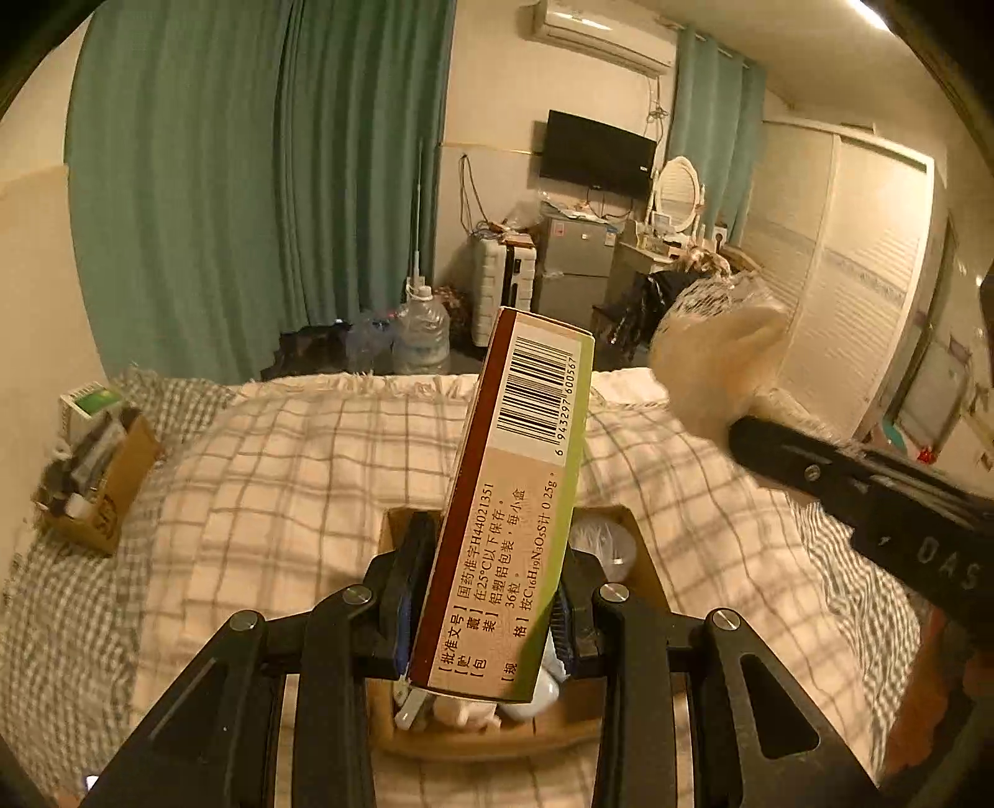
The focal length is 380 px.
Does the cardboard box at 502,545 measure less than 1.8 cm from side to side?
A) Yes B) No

B

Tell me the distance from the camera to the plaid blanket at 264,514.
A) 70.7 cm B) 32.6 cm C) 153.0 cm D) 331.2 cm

B

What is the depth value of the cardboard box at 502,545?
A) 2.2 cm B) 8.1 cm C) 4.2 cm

B

